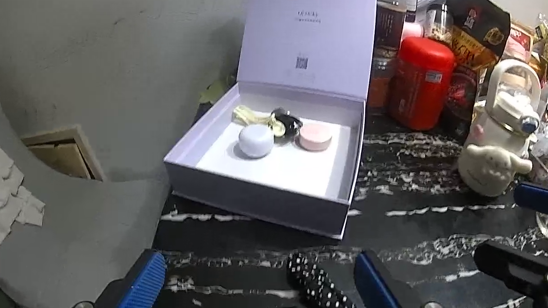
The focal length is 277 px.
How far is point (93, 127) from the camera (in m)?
0.735
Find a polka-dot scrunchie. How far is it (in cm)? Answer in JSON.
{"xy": [321, 291], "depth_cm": 23.2}
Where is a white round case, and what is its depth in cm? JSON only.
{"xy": [255, 140], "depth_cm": 38.5}
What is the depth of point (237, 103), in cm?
48.7
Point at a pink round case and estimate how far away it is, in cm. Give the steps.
Pixel: (314, 137)
Opposite edges: (298, 134), (331, 139)
Size in the image = √((331 − 298)² + (139 − 134)²) = 33 px
Actual size ≈ 5.0 cm
Depth = focal length × actual size / size in the image = 277 × 5.0 / 33 = 42.0 cm
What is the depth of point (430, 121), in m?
0.428
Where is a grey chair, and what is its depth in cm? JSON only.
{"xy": [58, 227], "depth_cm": 63.9}
